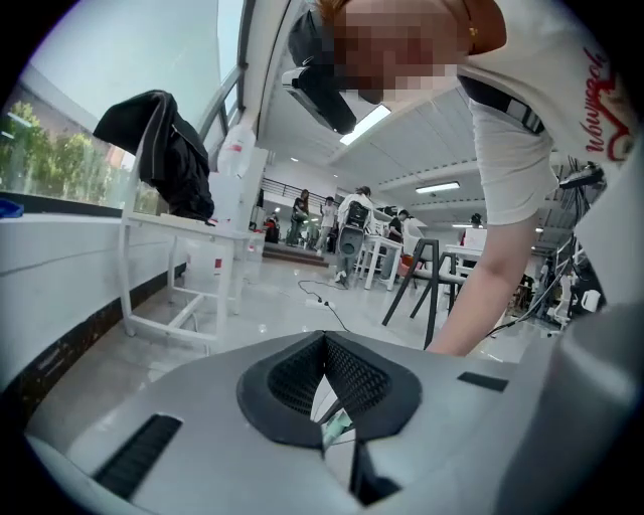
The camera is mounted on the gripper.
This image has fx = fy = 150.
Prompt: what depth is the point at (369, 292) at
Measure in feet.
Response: 6.7 feet

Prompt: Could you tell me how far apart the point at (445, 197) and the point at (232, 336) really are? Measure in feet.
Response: 18.7 feet

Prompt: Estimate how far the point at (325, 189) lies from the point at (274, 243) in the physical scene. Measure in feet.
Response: 8.7 feet

